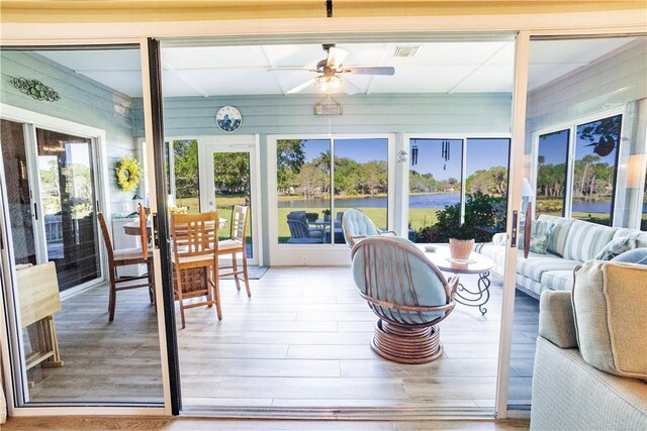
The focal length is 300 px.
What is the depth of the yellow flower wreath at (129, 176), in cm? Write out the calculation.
Edge pixels: (128, 156), (128, 192)
Real size ~ 34.9 cm
Apparent size = 192 - 156 = 36 px
Depth = focal length * real size / apparent size = 300 * 34.9 / 36 = 290.8 cm
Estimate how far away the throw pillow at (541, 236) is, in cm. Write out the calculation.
Edge pixels: (544, 220), (537, 253)
Real size ~ 23.1 cm
Apparent size = sqrt((544 - 537)**2 + (253 - 220)**2) = 34 px
Depth = focal length * real size / apparent size = 300 * 23.1 / 34 = 203.8 cm
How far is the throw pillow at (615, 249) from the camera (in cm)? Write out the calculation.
Edge pixels: (595, 258), (635, 239)
Real size ~ 30.5 cm
Apparent size = sqrt((635 - 595)**2 + (258 - 239)**2) = 44 px
Depth = focal length * real size / apparent size = 300 * 30.5 / 44 = 208.0 cm
